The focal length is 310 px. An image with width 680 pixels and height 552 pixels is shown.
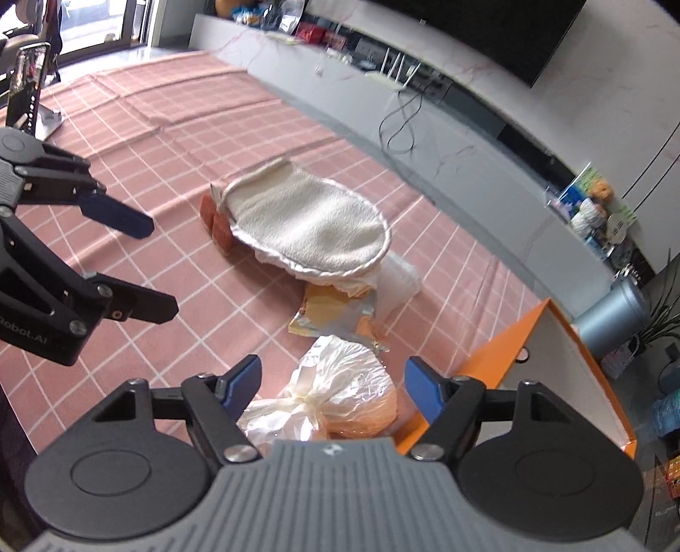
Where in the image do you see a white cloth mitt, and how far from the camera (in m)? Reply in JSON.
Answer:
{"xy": [306, 225], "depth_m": 0.265}

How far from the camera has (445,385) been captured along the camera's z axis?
10.2cm

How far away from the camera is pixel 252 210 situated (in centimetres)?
26.4

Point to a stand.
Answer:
(27, 93)

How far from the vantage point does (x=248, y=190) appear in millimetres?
272

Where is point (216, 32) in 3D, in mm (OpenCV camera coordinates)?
(-803, -1714, 1522)

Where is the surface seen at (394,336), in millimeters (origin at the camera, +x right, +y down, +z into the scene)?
(59, 50, 310)

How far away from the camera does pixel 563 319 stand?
0.798ft

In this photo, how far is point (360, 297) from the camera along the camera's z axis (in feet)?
0.882

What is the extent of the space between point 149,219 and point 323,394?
6.46 inches

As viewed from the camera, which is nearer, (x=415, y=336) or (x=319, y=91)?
(x=415, y=336)

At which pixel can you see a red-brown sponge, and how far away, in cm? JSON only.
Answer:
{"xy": [216, 225], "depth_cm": 27.8}

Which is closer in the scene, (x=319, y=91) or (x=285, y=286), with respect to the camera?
(x=285, y=286)

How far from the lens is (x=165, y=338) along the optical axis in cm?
22.8

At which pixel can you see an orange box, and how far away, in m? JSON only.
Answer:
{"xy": [531, 331], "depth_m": 0.206}

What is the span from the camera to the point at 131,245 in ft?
0.857

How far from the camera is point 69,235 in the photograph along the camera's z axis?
9.30 inches

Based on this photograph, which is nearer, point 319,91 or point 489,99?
point 489,99

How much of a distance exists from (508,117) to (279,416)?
1629 mm

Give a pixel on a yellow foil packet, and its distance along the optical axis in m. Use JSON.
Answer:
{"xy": [331, 312], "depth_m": 0.256}

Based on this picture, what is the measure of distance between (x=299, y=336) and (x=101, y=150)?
36.5 centimetres

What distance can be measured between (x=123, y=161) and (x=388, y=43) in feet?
5.310
